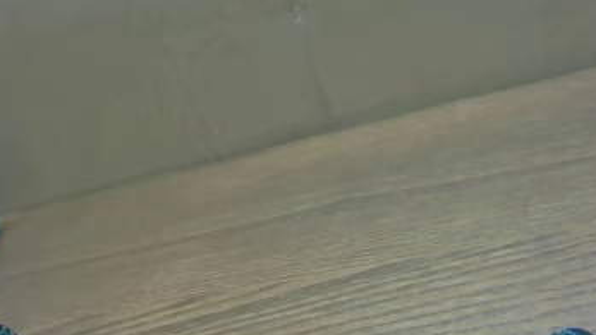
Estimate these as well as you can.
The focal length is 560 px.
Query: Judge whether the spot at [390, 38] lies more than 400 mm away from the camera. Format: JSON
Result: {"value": true}
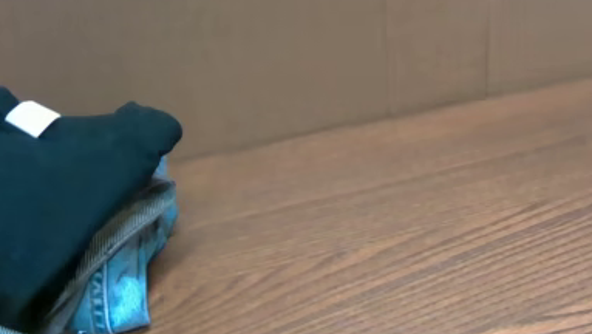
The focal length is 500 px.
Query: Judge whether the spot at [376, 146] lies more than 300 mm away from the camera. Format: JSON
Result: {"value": true}
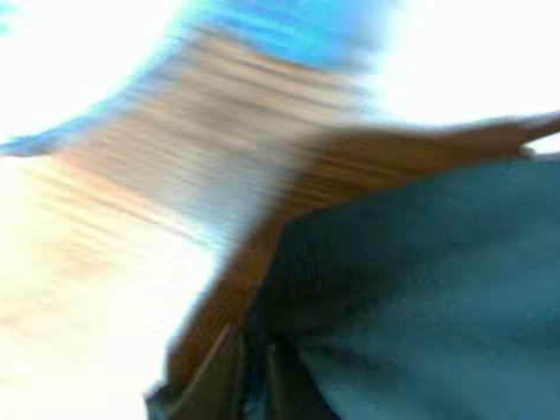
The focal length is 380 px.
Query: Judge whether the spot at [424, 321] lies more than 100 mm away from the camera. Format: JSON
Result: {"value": true}
